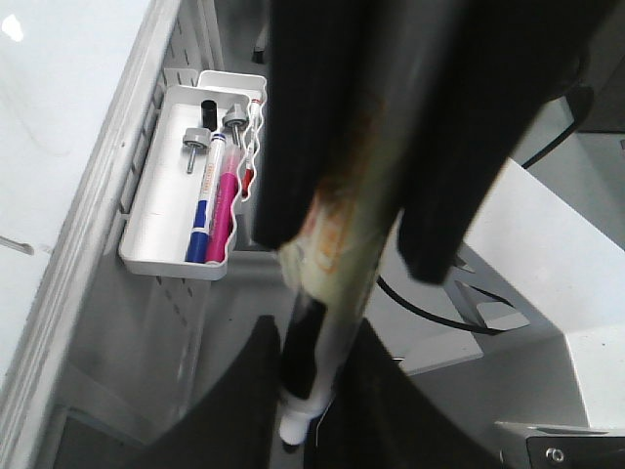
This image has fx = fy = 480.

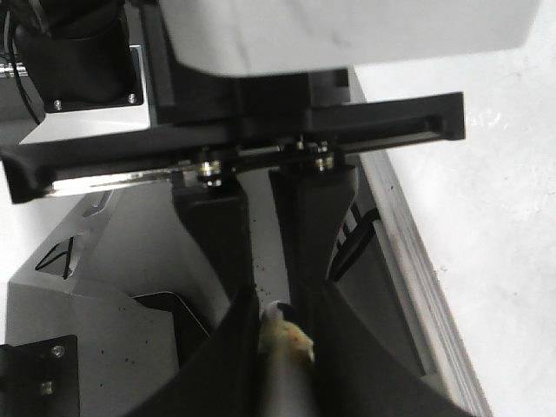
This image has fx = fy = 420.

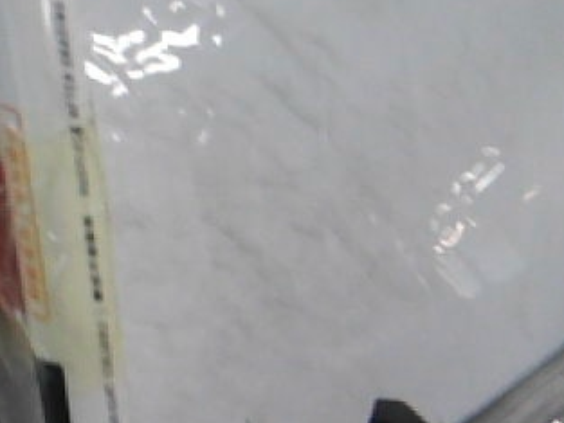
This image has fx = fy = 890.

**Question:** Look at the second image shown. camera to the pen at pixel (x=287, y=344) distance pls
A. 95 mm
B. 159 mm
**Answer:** A

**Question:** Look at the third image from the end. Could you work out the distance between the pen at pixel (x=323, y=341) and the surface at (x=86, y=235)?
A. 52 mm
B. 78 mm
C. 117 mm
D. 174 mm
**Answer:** D

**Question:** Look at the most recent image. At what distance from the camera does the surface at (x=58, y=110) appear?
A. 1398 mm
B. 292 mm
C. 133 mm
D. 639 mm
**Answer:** C

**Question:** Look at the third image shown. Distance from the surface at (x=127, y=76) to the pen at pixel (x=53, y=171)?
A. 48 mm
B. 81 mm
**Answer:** A

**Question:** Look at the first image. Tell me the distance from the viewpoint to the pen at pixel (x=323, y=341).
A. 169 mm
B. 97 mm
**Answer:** B

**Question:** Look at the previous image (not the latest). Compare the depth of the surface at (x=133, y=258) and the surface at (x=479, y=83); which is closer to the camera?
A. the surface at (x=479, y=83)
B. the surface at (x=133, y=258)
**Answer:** A

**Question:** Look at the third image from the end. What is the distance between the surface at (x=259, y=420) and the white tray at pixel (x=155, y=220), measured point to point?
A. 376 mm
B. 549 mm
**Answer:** A

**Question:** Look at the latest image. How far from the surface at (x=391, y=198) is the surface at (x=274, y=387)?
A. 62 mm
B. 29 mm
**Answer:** A

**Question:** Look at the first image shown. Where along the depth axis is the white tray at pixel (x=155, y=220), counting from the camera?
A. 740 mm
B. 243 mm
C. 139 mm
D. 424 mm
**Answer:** D

